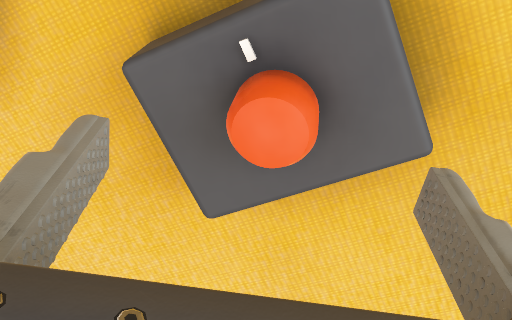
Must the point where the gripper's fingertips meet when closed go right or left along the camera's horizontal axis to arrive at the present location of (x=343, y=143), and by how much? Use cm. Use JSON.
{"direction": "right", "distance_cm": 3.9}

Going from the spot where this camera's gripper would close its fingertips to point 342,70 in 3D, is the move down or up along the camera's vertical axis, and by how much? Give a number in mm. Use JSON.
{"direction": "up", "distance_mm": 43}

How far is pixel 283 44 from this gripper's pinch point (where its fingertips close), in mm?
73

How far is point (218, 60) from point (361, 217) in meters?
0.147

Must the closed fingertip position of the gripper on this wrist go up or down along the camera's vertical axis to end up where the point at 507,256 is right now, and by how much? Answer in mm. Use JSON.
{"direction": "down", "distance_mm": 23}

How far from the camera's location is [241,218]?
318mm

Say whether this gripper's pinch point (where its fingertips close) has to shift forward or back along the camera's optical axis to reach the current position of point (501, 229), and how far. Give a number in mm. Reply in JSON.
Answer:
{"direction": "back", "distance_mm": 33}

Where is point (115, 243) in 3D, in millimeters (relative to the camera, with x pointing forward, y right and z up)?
(345, -104, -62)

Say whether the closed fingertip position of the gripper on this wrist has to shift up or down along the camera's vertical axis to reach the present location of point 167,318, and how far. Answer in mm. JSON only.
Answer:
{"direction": "down", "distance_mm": 22}

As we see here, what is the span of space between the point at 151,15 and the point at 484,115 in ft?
0.637

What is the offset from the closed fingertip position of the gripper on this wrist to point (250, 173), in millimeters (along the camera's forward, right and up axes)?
(82, -7, -5)

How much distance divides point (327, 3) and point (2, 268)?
16.8 centimetres

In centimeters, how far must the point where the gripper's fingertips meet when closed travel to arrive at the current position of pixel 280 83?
5.2

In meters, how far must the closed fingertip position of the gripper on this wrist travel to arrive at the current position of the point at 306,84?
0.067

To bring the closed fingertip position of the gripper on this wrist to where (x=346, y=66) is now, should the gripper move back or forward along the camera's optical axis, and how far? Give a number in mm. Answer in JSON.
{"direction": "forward", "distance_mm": 48}

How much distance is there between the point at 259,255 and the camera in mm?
331

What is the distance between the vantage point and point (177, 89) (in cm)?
23.0

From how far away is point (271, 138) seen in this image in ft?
0.667

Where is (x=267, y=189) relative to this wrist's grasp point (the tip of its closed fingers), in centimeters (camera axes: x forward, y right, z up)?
(8.6, 0.2, -1.3)

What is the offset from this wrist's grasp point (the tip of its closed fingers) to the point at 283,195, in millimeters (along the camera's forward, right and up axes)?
(87, 10, -17)
